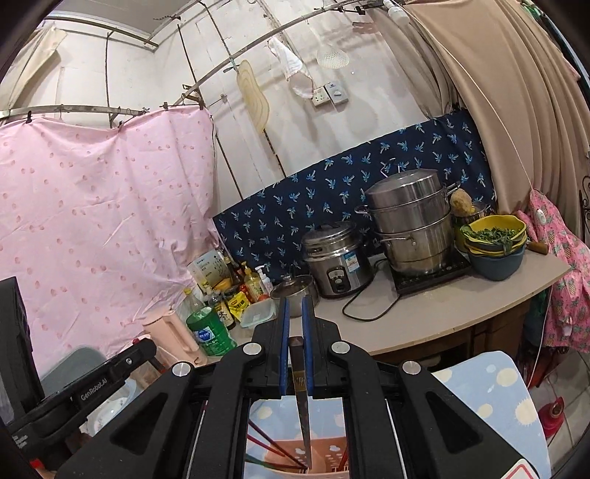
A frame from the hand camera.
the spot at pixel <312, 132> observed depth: 105 centimeters
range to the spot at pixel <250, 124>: 111 centimeters
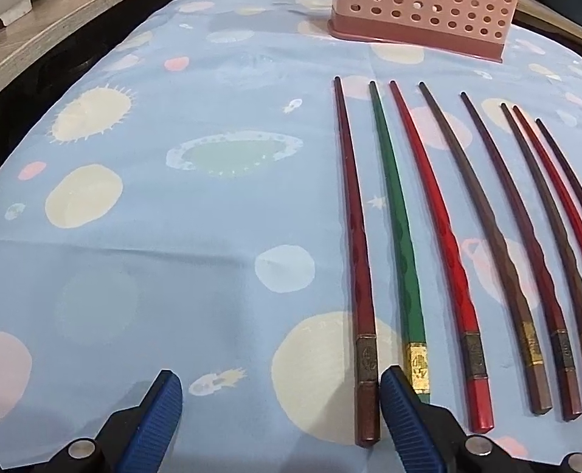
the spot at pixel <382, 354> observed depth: 13 centimeters
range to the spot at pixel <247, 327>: 14 centimeters
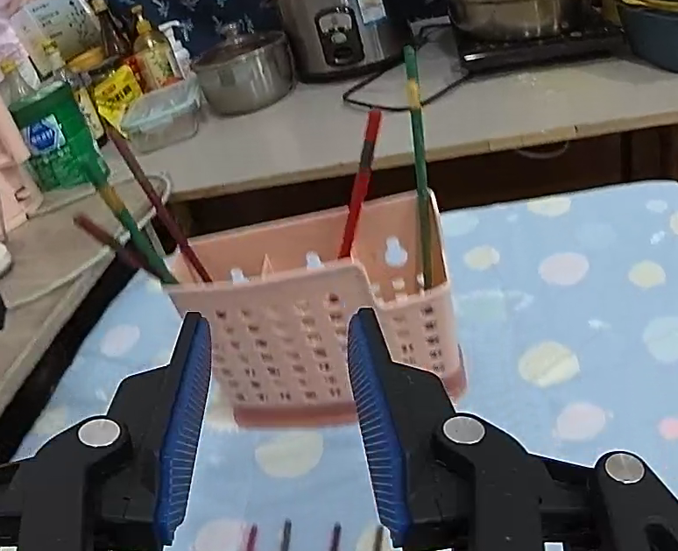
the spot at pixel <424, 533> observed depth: 7 centimeters
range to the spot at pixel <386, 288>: 41 centimeters
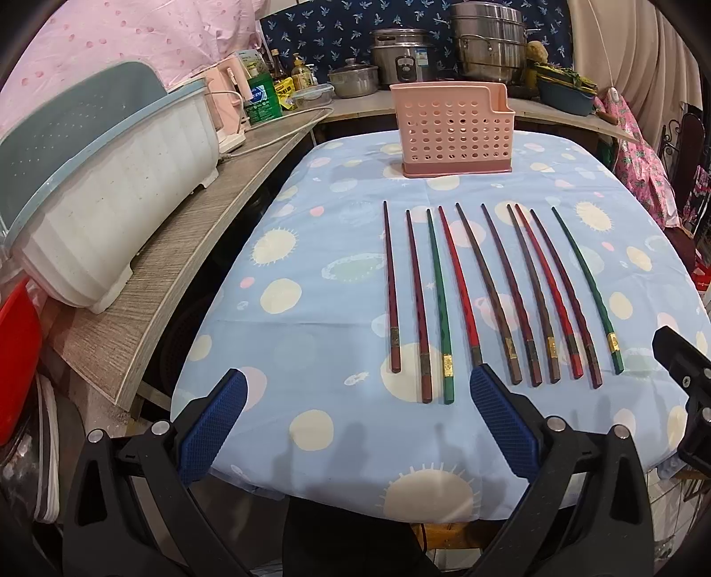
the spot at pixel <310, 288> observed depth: 28 centimeters
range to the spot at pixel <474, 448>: 15 centimeters
